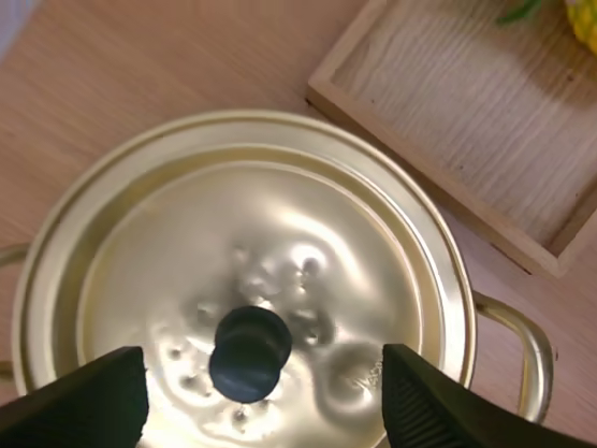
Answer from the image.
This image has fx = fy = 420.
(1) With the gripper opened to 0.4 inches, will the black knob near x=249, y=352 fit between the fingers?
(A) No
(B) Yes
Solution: A
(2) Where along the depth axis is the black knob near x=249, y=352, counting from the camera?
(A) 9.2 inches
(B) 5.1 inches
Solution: B
